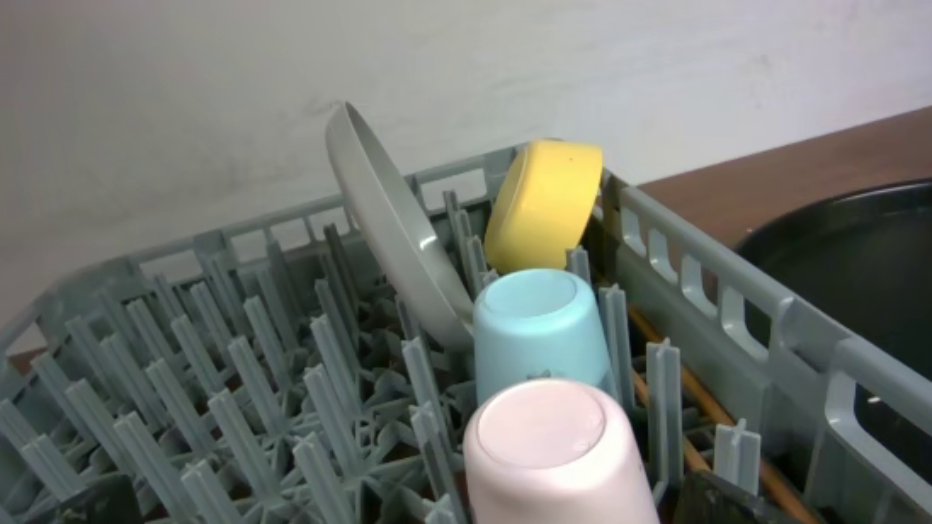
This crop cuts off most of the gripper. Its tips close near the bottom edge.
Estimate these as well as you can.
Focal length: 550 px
Q: Is the closest approach of the TCP's axis to the pink cup at pixel <558, 477> within 0.051 m? Yes or no?
A: no
Q: Give me the range from the camera to the pink cup at pixel <558, 477>. Give it in metres.
A: 0.169 m from the camera.
